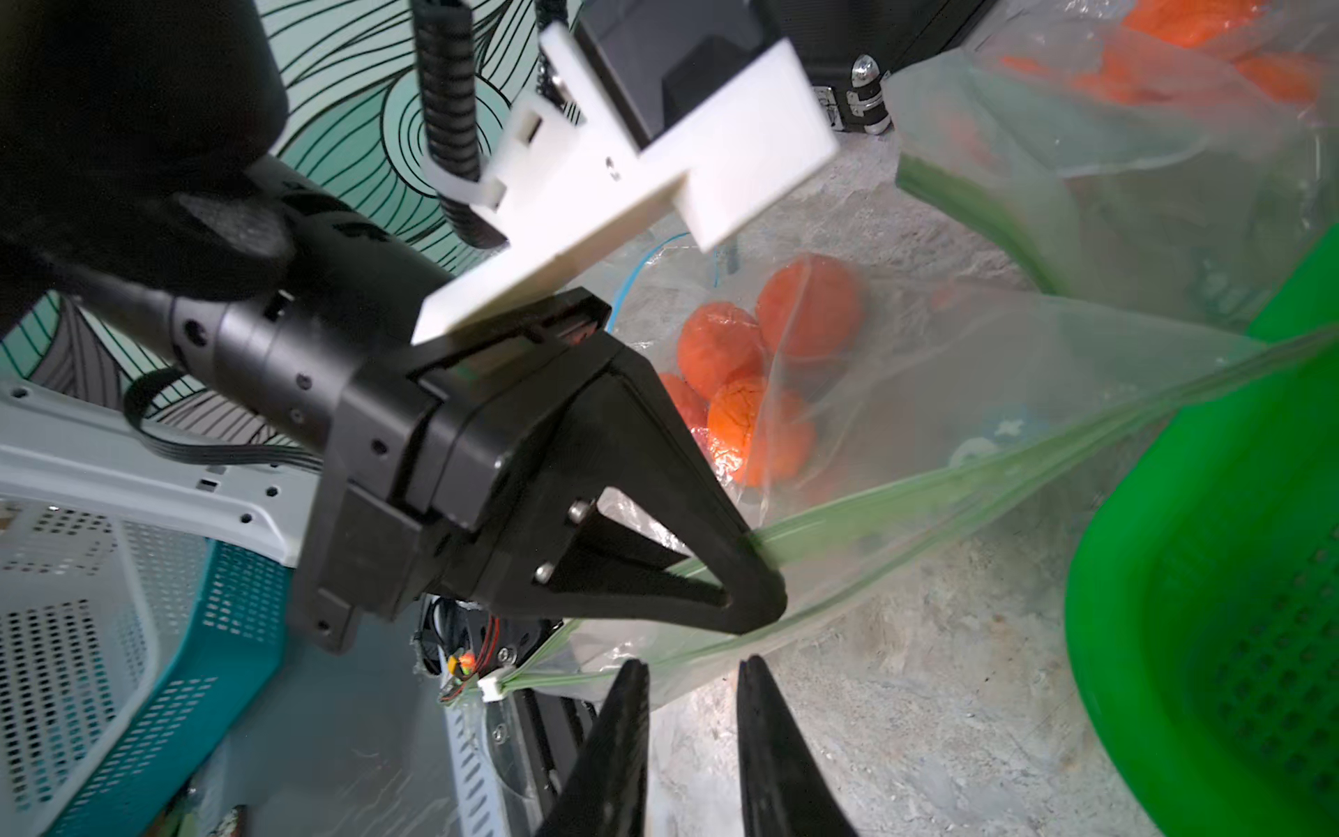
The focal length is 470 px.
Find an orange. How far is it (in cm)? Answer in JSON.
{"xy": [722, 353], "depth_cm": 32.4}
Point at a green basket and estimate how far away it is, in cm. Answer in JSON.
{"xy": [1201, 605], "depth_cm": 17.8}
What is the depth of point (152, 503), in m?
0.273
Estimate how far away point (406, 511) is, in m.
0.089
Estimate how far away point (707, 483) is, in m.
0.124
